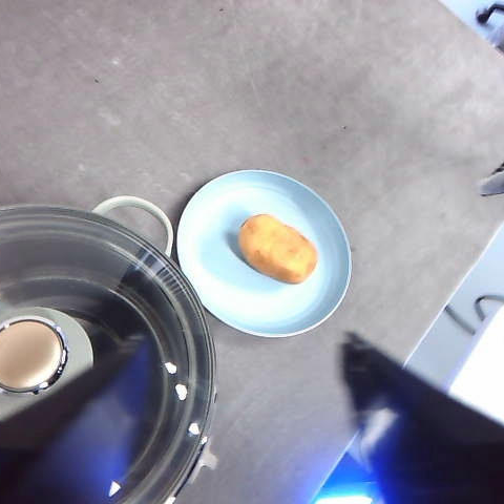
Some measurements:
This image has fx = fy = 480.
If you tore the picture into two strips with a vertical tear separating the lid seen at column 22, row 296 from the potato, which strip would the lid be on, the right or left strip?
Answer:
Left.
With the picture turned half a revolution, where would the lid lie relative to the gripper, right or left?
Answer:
Right.
